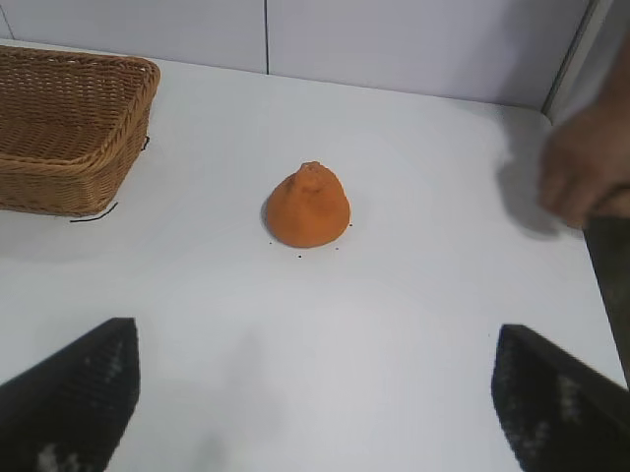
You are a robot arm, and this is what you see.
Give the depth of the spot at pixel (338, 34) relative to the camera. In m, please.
Close to 0.672 m.
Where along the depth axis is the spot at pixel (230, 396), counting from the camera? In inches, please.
Around 14.6 in.
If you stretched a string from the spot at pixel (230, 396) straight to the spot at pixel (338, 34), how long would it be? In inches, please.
My estimate is 19.4 in.
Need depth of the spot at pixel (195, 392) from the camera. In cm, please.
37.2 cm from the camera.
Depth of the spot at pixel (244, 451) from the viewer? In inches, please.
It's about 13.5 in away.
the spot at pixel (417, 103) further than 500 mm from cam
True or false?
True
